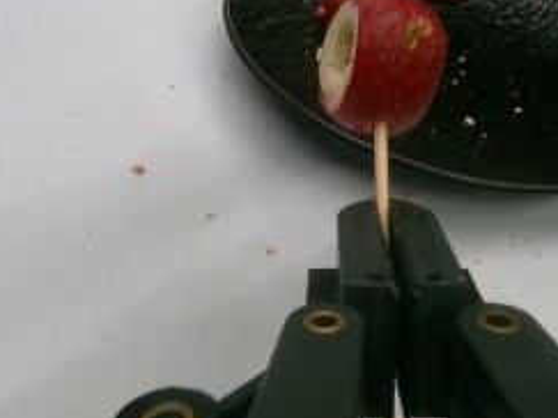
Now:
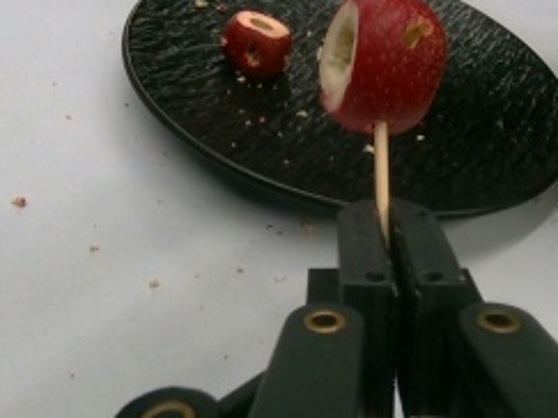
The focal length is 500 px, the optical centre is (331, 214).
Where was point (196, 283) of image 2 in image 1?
[308, 251]
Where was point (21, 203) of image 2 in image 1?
[140, 170]
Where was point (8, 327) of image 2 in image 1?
[141, 286]
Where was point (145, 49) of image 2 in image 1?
[246, 19]
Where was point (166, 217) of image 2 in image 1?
[274, 185]
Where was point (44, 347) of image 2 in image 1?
[176, 307]
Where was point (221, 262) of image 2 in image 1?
[330, 231]
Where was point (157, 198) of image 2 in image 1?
[264, 167]
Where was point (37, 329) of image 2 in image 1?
[168, 290]
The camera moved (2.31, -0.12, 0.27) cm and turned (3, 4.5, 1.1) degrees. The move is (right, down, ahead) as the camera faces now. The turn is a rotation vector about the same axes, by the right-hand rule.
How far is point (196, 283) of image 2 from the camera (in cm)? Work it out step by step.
Same point in image 1: (308, 251)
Lens distortion: small
With the camera's turn undone = (308, 251) rotated by (-3, -4.5, -1.1) degrees = (269, 279)
Disparity in x = 269 - 196 = 73 px
Pixels from centre = 269 - 331 = -62 px
Depth = (focal length × move right - pixels from centre × move ahead) / disparity = (500 × 2.31 - (-62) × 0.27) / 73 = (1155 - (-16.74)) / 73 = 1171.74 / 73 = 16.1 cm
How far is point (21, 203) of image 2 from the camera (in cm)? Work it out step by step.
Same point in image 1: (140, 170)
Lens distortion: small
With the camera's turn undone = (140, 170) rotated by (-3, -4.5, -1.1) degrees = (94, 199)
Disparity in x = 94 - 21 = 73 px
Pixels from centre = 94 - 331 = -237 px
Depth = (focal length × move right - pixels from centre × move ahead) / disparity = (500 × 2.31 - (-237) × 0.27) / 73 = (1155 - (-63.99)) / 73 = 1218.99 / 73 = 16.7 cm
